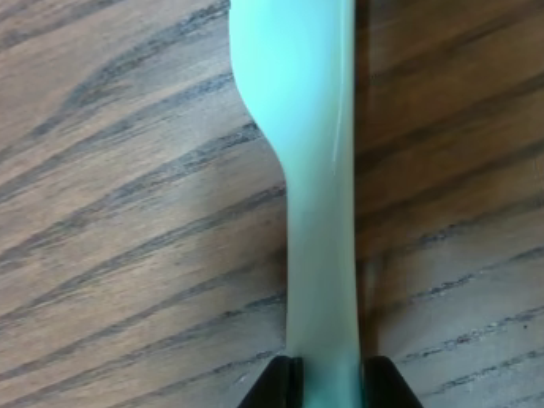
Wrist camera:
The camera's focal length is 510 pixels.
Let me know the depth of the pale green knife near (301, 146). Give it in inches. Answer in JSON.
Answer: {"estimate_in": 3.4}
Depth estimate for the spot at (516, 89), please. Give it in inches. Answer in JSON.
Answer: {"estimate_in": 3.1}
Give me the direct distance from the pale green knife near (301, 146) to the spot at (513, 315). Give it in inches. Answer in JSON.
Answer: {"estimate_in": 2.0}
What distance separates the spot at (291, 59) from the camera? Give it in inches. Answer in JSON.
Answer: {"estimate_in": 3.2}
